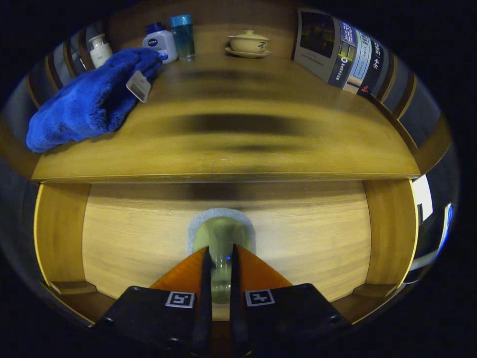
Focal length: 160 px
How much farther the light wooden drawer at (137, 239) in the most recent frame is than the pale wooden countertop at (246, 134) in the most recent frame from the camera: 6.1 cm.
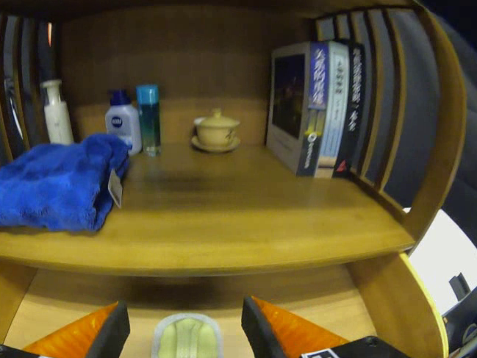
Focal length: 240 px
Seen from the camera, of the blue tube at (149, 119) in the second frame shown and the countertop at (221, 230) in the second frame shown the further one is the blue tube.
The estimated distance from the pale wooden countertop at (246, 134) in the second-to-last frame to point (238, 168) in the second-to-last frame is 3.2 cm.
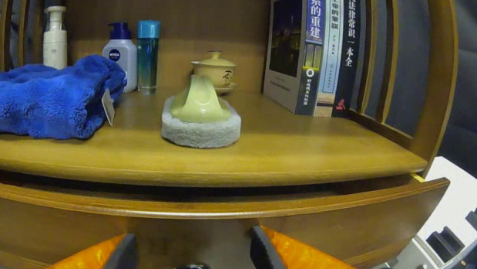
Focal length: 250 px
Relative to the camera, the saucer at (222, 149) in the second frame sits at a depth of 40.4 cm.
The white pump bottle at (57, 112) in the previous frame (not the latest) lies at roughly 30.0 cm from the camera.
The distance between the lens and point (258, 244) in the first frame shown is 18.0 cm.
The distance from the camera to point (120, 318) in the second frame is 10.2 cm.
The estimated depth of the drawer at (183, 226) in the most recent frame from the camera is 12.7 cm.
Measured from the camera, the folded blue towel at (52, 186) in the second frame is 16.4 cm away.
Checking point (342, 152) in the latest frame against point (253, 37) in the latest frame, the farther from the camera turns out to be point (253, 37) in the latest frame.
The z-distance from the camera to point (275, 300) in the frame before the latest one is 26.3 cm.
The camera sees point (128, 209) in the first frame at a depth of 18.6 cm.
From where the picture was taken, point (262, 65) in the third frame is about 49.1 cm away.
